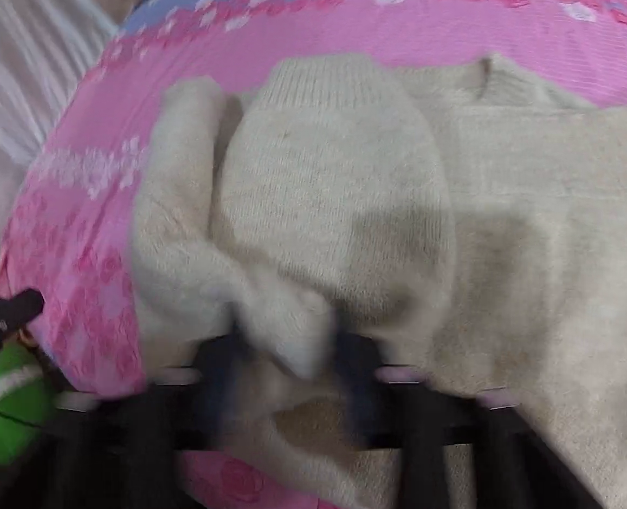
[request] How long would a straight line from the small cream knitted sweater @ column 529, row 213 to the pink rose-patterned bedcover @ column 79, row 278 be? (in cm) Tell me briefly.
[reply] approx 40.0 cm
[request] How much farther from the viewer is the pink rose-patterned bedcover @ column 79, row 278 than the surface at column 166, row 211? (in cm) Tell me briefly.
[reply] 16.9 cm farther.
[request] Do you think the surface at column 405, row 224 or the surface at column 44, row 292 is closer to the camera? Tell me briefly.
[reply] The surface at column 405, row 224.
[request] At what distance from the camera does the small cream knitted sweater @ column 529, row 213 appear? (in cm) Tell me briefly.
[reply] Depth: 15.4 cm.
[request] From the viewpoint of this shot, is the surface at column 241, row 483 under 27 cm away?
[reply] Yes
